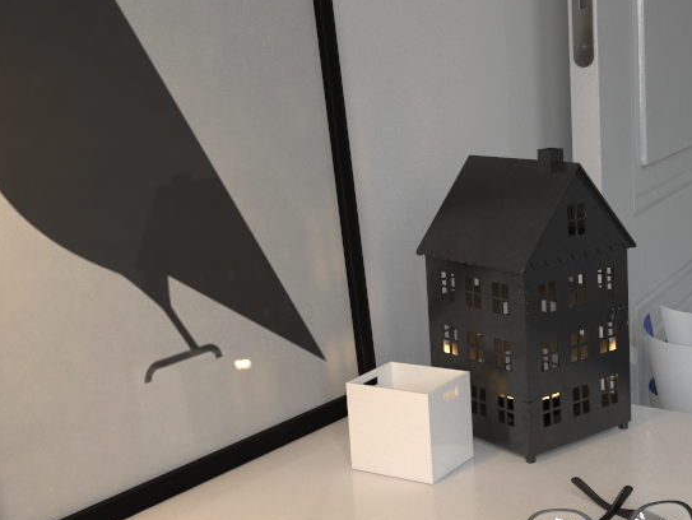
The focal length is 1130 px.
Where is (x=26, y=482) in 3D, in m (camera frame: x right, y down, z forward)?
(-0.22, 0.16, 0.81)

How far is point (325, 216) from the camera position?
3.43 feet

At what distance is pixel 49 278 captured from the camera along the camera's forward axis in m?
0.82

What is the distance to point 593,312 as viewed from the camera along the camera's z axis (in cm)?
93

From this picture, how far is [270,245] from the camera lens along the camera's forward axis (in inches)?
39.0

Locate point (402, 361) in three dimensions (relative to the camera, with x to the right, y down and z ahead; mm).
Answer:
(64, 114, 1277)

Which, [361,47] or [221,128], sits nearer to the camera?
[221,128]

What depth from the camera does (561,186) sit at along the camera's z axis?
2.92ft

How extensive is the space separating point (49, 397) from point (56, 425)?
2 centimetres

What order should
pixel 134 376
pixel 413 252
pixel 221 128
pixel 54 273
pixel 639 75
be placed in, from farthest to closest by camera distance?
pixel 639 75, pixel 413 252, pixel 221 128, pixel 134 376, pixel 54 273

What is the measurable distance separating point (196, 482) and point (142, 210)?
0.73 ft

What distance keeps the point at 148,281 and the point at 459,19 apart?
0.60 meters

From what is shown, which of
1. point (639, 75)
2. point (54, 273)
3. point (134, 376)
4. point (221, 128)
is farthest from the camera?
point (639, 75)

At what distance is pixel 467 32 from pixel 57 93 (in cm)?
63

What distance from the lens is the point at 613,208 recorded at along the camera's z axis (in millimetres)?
1322

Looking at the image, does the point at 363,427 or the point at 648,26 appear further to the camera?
the point at 648,26

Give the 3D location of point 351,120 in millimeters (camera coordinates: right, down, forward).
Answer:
(6, -146, 1179)

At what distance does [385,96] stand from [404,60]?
5 cm

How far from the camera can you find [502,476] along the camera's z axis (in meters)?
0.89

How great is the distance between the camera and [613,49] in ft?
4.26

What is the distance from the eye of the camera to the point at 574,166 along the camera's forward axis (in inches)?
35.1

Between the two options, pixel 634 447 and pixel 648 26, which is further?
pixel 648 26

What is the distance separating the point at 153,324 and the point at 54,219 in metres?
0.12
